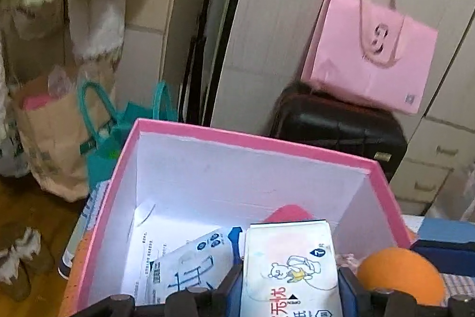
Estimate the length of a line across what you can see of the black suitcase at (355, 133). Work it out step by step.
Real size ~ 36.6 cm
Opposite edges: (276, 104), (405, 152)
Size in the image = sqrt((405 - 276)**2 + (152 - 104)**2) = 138 px
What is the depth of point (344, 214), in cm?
33.6
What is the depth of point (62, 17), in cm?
84.2
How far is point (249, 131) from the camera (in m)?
1.093
